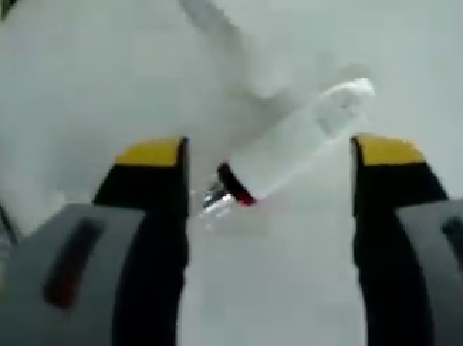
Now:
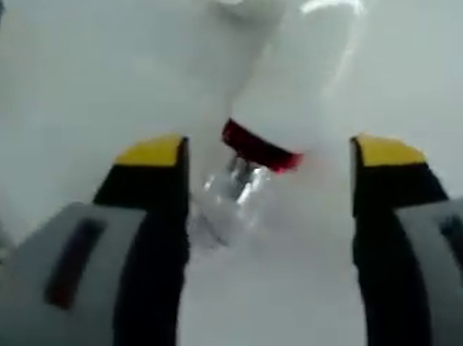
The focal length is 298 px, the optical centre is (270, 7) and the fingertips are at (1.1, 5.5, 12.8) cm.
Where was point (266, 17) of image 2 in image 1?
[276, 102]
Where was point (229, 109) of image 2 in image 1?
[227, 154]
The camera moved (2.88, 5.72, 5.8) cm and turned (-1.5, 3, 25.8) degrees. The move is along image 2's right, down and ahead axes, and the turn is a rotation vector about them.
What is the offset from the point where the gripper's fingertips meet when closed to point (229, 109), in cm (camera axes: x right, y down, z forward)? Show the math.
In image 1: (227, 154)
Lens distortion: too large to triangulate
Depth by eye ≈ 16.1 cm
Right of the camera ≈ -2.3 cm
Down from the camera ≈ 5.8 cm
Offset = (right, down, depth) − fingertips = (-2.3, 5.8, 16.1) − (1.1, 5.5, 12.8) = (-3.4, 0.3, 3.3) cm
Would the fingertips close on that exact spot? no
